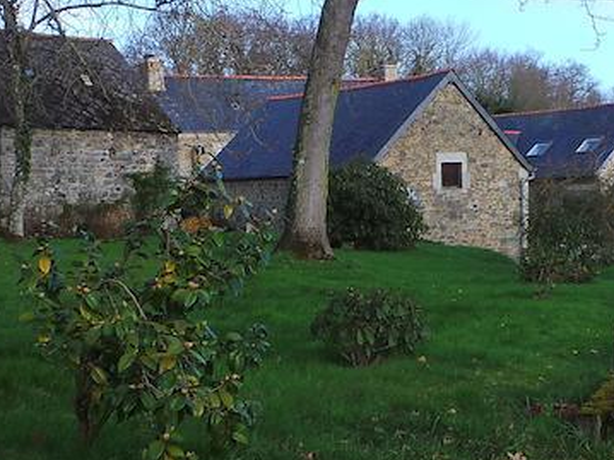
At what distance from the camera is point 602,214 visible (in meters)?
35.4

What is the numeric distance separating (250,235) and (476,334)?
18.8 ft

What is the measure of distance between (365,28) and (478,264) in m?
45.1

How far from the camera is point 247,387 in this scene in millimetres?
8146

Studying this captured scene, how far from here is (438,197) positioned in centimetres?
3321

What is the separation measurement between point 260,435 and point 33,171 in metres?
22.1

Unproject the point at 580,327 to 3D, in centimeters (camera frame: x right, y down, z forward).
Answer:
(306, 108, 1251)

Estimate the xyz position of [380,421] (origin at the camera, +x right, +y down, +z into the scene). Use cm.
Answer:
(50, 127, 758)

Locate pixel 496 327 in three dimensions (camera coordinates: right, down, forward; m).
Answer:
(1.99, 1.01, 11.77)

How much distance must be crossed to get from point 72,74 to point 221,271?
23.0m

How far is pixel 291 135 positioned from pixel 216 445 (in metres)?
29.3

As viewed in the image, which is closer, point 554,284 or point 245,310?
point 245,310

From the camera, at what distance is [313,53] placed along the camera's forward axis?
18.3 meters

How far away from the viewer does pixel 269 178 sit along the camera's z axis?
3488 cm

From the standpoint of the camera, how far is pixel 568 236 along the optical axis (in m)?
27.4

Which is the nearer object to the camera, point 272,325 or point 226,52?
point 272,325

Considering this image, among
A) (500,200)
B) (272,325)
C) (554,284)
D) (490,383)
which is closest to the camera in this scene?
(490,383)

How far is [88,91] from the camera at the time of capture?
29031 millimetres

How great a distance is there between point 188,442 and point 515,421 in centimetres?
236

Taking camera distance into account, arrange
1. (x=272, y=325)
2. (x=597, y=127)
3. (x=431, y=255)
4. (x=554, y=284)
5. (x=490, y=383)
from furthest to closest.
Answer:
(x=597, y=127), (x=431, y=255), (x=554, y=284), (x=272, y=325), (x=490, y=383)

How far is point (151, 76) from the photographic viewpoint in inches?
1531

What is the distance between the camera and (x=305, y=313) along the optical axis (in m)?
11.7

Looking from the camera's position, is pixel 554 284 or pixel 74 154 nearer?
pixel 554 284
